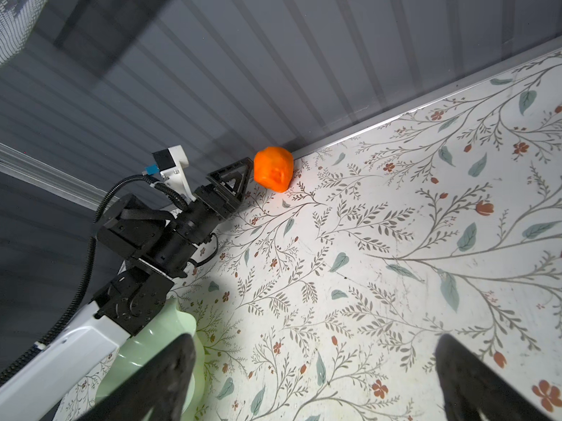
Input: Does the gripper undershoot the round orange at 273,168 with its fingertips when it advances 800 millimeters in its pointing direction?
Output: Nope.
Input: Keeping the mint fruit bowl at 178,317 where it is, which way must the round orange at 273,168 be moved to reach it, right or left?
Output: Left.
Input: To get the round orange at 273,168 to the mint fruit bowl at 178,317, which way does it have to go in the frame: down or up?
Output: Down.
